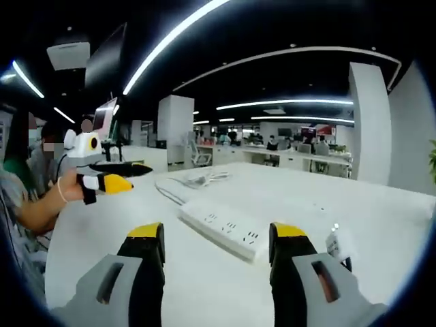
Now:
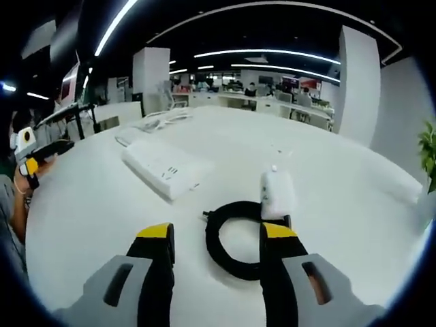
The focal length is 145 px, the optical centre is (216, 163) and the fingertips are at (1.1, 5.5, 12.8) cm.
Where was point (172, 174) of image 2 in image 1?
[253, 238]
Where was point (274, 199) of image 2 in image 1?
[341, 248]
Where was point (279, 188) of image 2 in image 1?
[343, 240]
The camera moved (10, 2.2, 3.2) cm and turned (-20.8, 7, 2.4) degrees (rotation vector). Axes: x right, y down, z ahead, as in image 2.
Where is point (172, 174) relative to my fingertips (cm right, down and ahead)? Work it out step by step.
Same point in image 1: (253, 238)
Lens distortion: too large to triangulate
Estimated depth: about 20.6 cm
Right of the camera: about -6.6 cm
Down from the camera: about 1.6 cm
From the fingertips = (right, down, depth) - fingertips = (-6.6, 1.6, 20.6) - (1.1, 5.5, 12.8) = (-7.7, -3.9, 7.8) cm
Between the fingers? no
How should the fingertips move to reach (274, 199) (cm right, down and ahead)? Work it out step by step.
Same point in image 1: (341, 248)
Lens distortion: too large to triangulate
Estimated depth: about 13.4 cm
Right of the camera: about 5.8 cm
Down from the camera: about 3.6 cm
From the fingertips = (right, down, depth) - fingertips = (5.8, 3.6, 13.4) - (1.1, 5.5, 12.8) = (4.7, -1.9, 0.6) cm
Between the fingers? no
